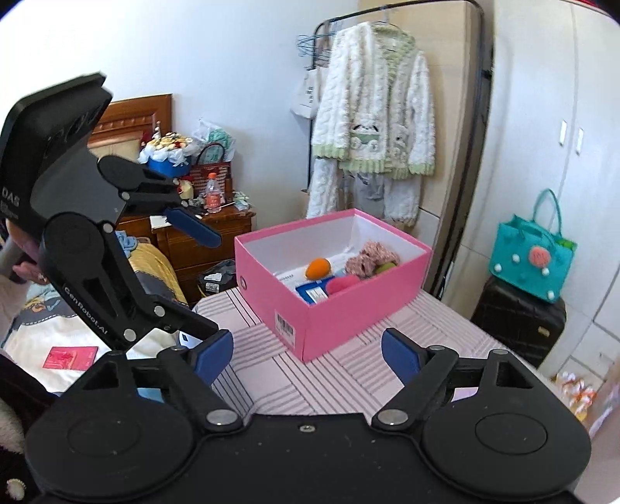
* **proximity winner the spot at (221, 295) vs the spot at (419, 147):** the spot at (221, 295)
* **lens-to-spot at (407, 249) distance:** 52.8 centimeters
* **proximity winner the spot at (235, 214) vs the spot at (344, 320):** the spot at (344, 320)
